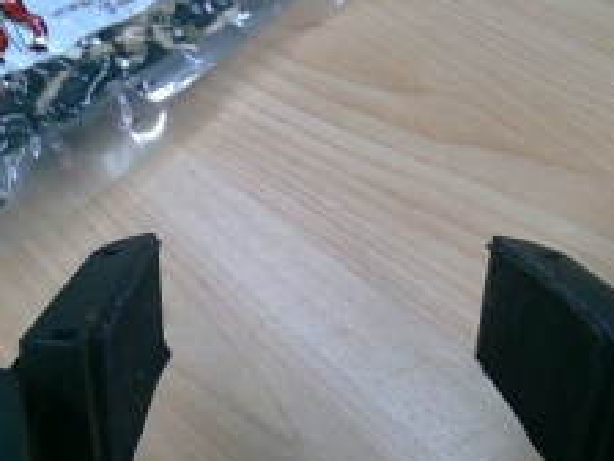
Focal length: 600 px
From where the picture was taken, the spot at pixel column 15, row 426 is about 60 millimetres away.
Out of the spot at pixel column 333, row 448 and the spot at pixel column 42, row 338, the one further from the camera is the spot at pixel column 333, row 448.
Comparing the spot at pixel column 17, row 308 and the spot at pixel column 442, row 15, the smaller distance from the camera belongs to the spot at pixel column 17, row 308.
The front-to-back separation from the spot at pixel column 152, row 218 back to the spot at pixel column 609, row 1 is 90 millimetres.
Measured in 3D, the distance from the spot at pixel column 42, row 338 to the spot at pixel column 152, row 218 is 110 millimetres.
